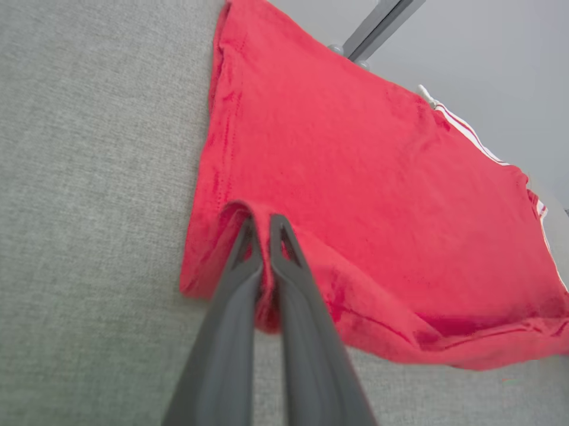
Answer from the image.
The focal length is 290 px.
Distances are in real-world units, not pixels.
How far is the spot at (408, 334) located from the spot at (299, 102)?
Answer: 0.165 meters.
How far is the spot at (373, 90) located from the spot at (419, 61)?
Answer: 0.408 meters.
How far is the spot at (105, 109) located from the spot at (210, 62)?
Answer: 0.078 meters.
For this image, determine the depth of the spot at (408, 334).
Answer: 0.163 meters.
